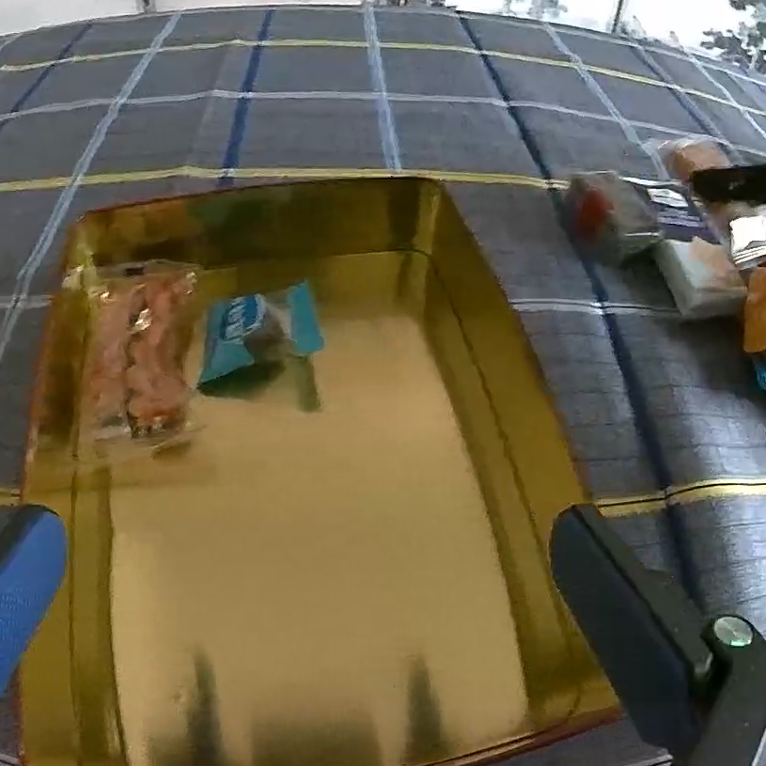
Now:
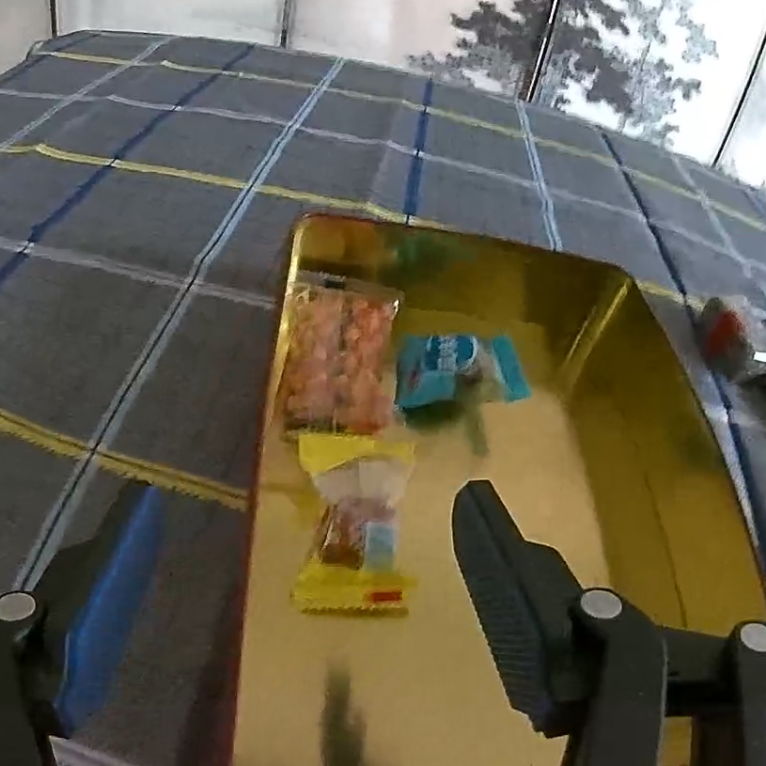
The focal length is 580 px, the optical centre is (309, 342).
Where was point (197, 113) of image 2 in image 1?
[31, 114]
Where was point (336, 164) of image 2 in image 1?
[160, 131]
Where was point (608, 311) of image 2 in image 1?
[430, 226]
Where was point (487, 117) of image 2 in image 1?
[328, 33]
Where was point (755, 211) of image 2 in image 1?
[645, 66]
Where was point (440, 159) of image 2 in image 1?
[271, 94]
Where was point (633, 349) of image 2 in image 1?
[459, 262]
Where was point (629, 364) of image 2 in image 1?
[458, 279]
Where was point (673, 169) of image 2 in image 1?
[546, 41]
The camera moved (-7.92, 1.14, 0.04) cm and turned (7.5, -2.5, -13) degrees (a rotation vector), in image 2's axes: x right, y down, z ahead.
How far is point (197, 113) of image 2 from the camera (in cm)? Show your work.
Match in image 1: (31, 114)
Lens distortion: too large to triangulate
Depth by eye ≈ 45.4 cm
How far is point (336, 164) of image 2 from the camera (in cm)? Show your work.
Match in image 1: (160, 131)
Lens distortion: too large to triangulate
Depth by eye ≈ 41.1 cm
